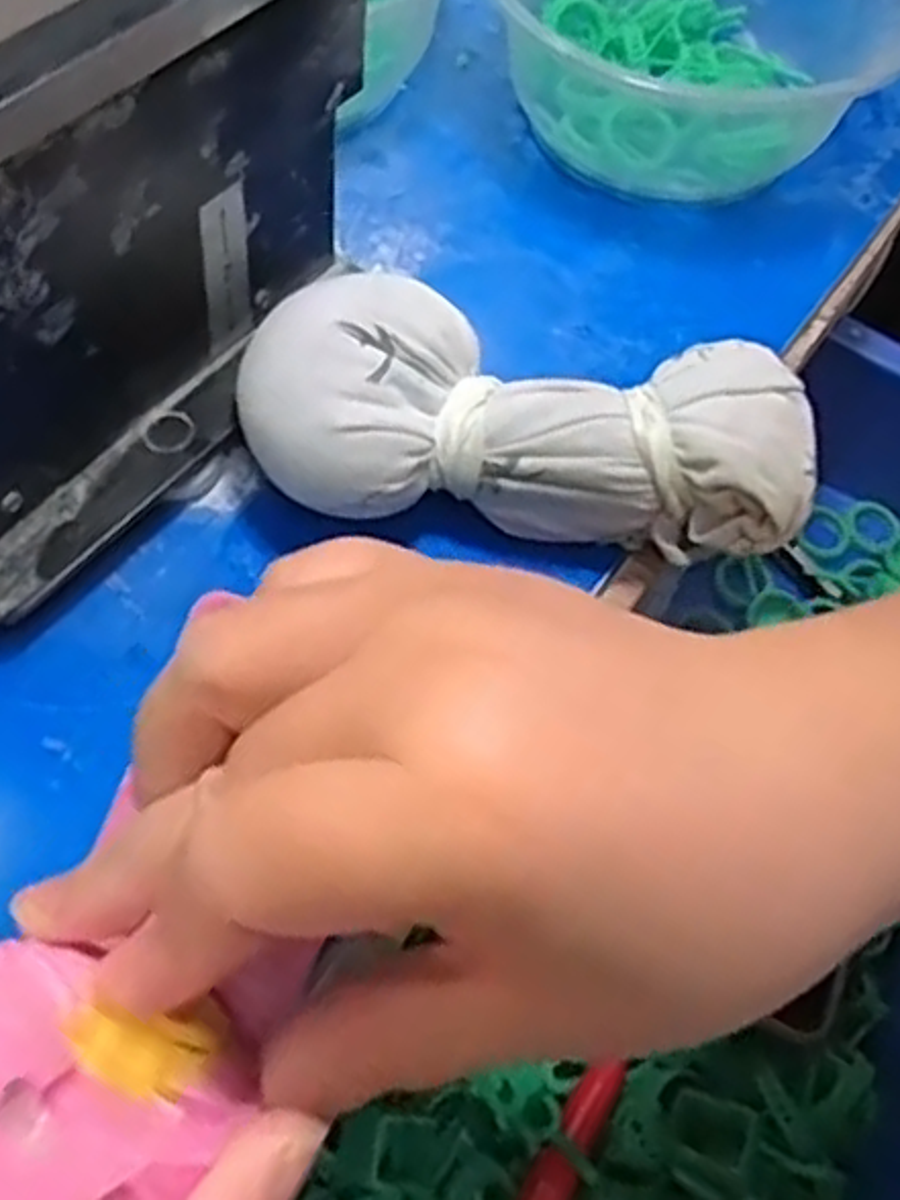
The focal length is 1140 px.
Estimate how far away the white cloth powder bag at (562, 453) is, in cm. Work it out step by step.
Edge pixels: (237, 377), (818, 454)
Actual size ≈ 14.4 cm
Apparent size = √((818 - 237)² + (454 - 377)²) = 586 px
Depth = focal length × actual size / apparent size = 1140 × 14.4 / 586 = 28.0 cm
